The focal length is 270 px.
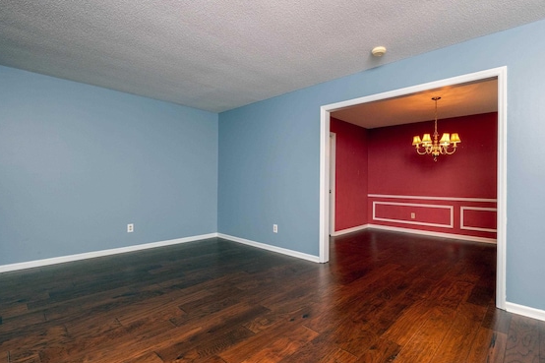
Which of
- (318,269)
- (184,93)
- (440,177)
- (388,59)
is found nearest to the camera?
(388,59)

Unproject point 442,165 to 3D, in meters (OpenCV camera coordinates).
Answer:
(3.51, -0.32, 5.33)

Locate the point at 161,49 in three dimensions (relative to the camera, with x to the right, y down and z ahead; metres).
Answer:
(-1.11, -1.33, 2.77)

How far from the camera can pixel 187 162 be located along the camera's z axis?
493 centimetres

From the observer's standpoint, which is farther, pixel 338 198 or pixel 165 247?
pixel 338 198

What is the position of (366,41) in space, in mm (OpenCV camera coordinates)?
(892, -1315, 2481)

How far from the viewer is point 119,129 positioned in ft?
13.8

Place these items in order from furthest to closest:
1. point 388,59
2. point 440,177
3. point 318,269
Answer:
point 440,177
point 318,269
point 388,59

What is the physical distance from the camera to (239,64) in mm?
3072

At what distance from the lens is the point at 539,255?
80.6 inches

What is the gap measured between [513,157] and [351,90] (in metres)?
1.79

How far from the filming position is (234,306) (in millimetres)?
2343

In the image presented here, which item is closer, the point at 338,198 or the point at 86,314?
the point at 86,314

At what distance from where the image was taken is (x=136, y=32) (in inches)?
96.8

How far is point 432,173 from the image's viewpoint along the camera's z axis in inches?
215

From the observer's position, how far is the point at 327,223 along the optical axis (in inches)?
143

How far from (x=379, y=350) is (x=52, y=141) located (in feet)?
14.4

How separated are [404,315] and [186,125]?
14.4 ft

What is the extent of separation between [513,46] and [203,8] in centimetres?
258

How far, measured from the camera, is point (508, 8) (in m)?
1.93

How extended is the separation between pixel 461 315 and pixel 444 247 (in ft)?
8.58

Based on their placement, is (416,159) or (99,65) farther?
(416,159)

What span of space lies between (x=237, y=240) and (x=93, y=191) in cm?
233
